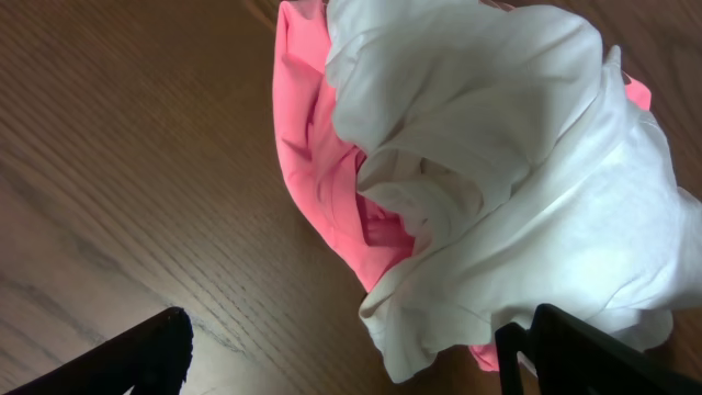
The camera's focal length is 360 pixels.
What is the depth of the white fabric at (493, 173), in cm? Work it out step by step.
Actual size ≈ 18.1 cm
Edges: (360, 191), (668, 150)
Size in the image = sqrt((668 - 360)^2 + (191 - 150)^2) = 311 px
Distance = focal length * actual size / size in the image = 360 * 18.1 / 311 = 21.0 cm
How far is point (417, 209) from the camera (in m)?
0.209
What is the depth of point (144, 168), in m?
0.241
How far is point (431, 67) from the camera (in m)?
0.201
